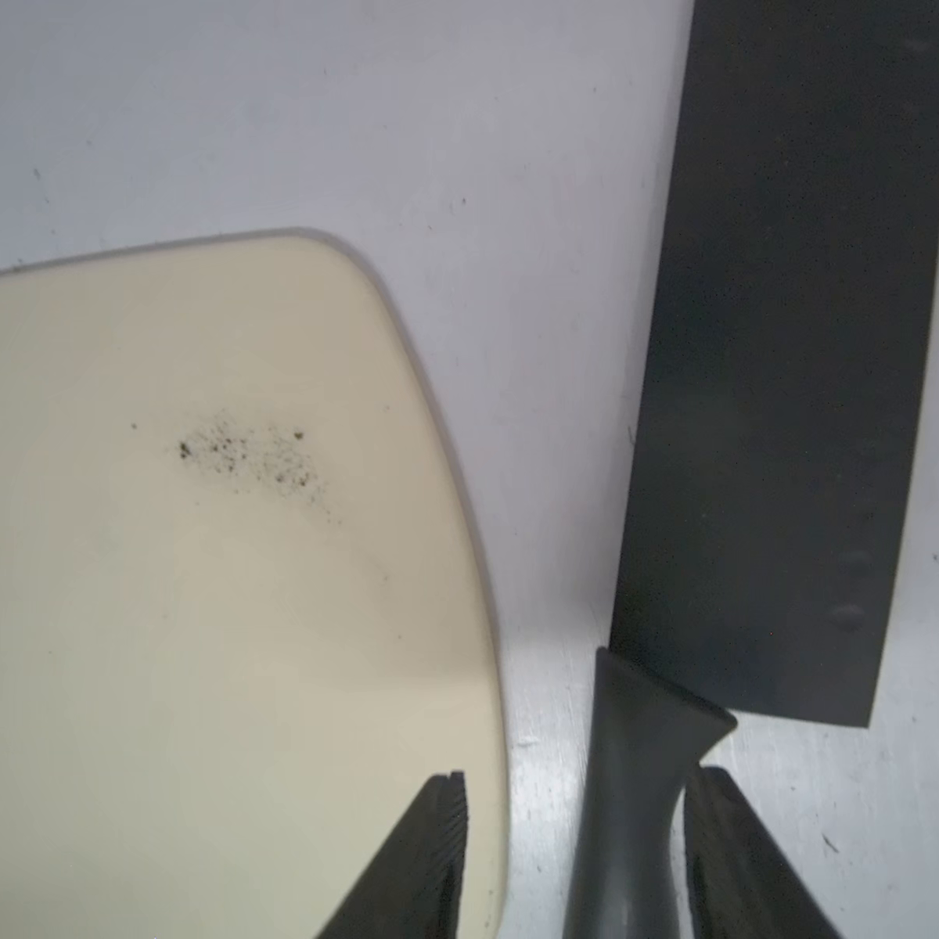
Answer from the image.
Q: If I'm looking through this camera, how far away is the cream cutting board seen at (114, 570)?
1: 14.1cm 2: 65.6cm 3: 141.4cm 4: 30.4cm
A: 1
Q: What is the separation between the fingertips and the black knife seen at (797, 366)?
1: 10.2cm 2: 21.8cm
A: 1
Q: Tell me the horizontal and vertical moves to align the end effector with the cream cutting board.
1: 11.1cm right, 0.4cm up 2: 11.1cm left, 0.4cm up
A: 2
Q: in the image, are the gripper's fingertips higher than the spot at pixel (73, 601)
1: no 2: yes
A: 1
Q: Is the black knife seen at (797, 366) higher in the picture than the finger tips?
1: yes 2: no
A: 1
